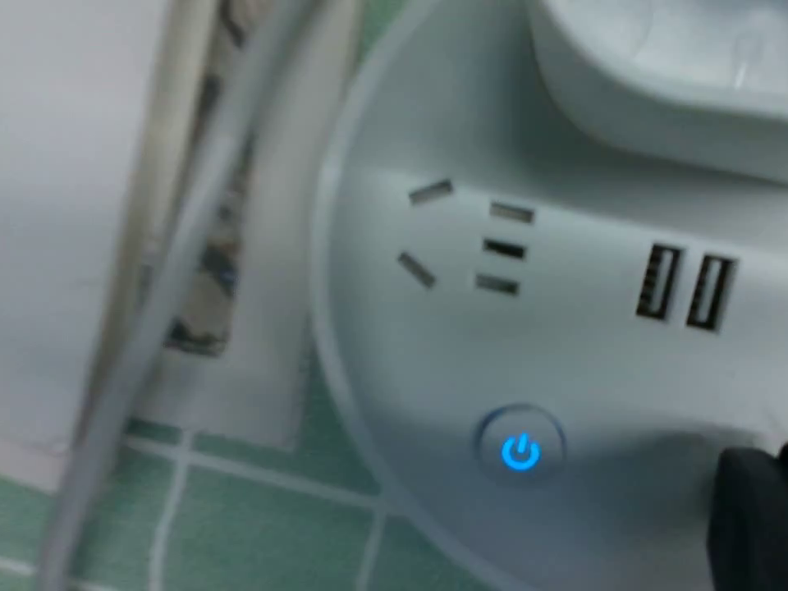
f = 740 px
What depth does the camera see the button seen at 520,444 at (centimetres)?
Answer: 13.1 cm.
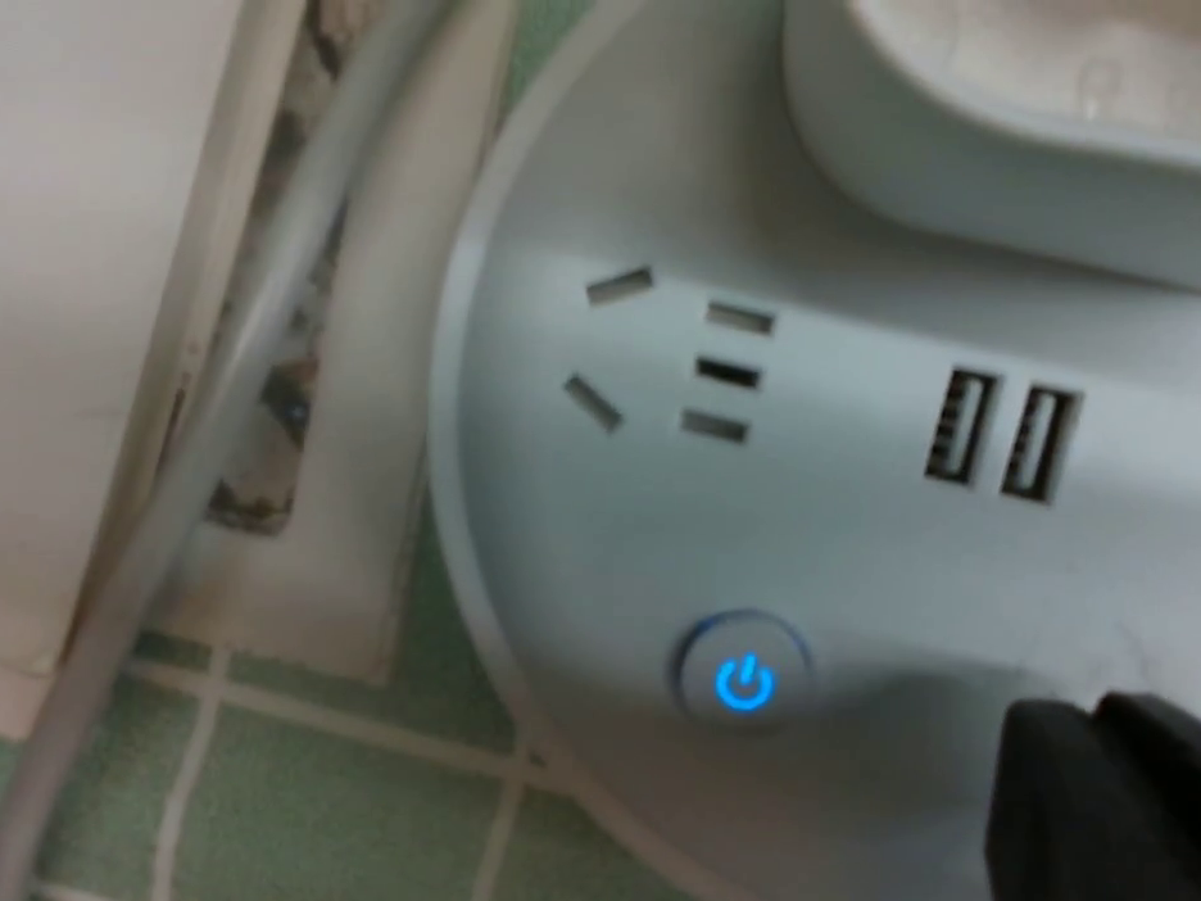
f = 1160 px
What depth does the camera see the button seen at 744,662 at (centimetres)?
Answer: 13.4 cm.
